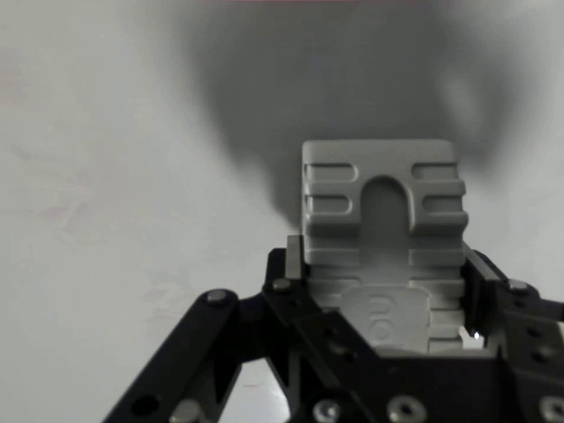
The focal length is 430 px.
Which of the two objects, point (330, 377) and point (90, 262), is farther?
point (90, 262)

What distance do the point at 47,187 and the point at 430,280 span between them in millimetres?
164

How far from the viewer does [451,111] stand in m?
0.179

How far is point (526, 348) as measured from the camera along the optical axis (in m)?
0.089

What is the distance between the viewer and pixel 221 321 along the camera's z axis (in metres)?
0.111

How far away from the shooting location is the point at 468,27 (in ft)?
0.559

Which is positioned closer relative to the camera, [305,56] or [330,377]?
[330,377]

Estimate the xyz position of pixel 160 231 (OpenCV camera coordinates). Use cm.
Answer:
(-5.4, 0.9, 19.6)

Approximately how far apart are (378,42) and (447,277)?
0.320ft

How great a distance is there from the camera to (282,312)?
112mm

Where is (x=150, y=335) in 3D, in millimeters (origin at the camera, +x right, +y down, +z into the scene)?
(-63, 60, 210)

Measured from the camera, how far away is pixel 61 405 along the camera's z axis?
0.730 feet

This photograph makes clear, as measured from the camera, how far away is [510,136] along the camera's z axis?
17.9 centimetres

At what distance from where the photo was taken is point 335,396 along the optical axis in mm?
81

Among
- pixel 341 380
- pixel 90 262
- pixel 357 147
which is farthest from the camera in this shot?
pixel 90 262

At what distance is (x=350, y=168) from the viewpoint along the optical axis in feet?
0.485

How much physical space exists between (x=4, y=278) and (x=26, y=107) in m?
0.080

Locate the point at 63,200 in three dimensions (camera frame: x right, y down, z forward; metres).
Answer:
(-0.096, -0.005, 0.193)

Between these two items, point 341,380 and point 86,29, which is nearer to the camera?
point 341,380

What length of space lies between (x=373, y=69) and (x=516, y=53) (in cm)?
5.9

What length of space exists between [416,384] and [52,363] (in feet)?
0.649

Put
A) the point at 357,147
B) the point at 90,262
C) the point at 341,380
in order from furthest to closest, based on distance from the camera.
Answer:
the point at 90,262 > the point at 357,147 > the point at 341,380

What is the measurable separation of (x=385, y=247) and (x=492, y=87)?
8.9cm
